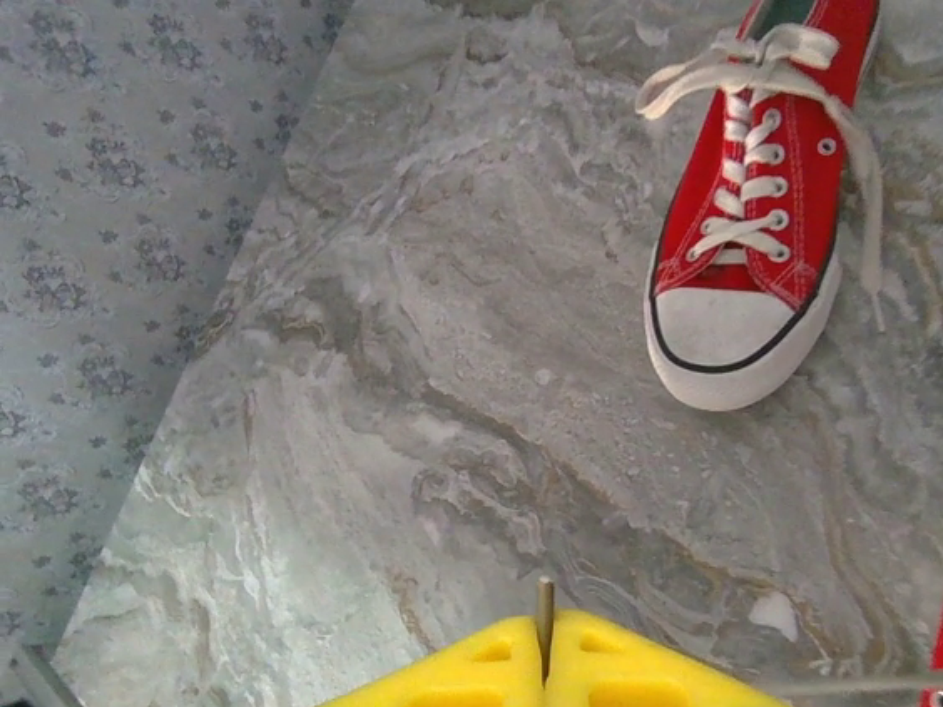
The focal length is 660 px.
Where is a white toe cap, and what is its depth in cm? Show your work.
Location: (711, 326)
Opposite edges: (657, 326), (783, 326)
Span in pixels = 783 - 657 = 126 px
Actual span ≈ 5.7 cm
Distance = focal length · actual span / span in pixels = 660 · 5.7 / 126 = 29.9 cm
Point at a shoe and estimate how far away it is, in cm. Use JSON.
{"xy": [744, 266], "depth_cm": 30.5}
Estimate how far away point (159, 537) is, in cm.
52.7
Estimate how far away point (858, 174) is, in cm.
30.7
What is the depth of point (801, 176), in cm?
30.0
